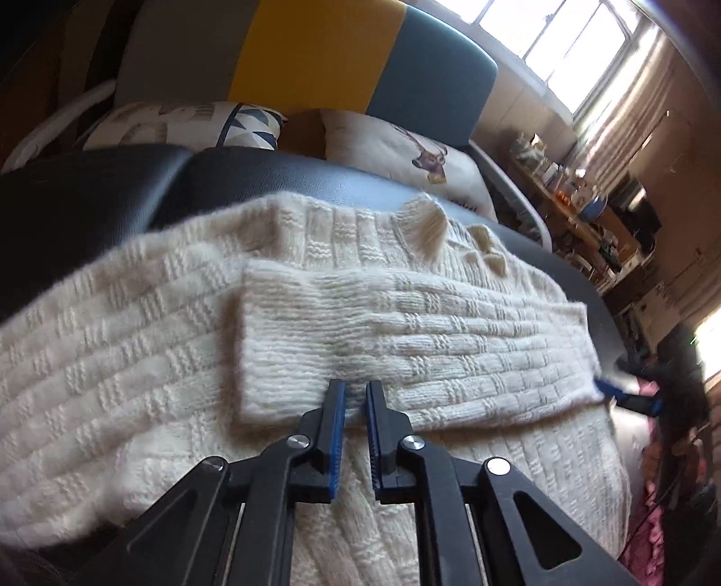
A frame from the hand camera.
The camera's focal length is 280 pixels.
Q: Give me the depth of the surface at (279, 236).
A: 15.1 centimetres
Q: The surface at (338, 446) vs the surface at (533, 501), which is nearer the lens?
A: the surface at (533, 501)
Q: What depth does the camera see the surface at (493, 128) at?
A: 94.8 centimetres
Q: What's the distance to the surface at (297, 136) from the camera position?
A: 61.2 centimetres
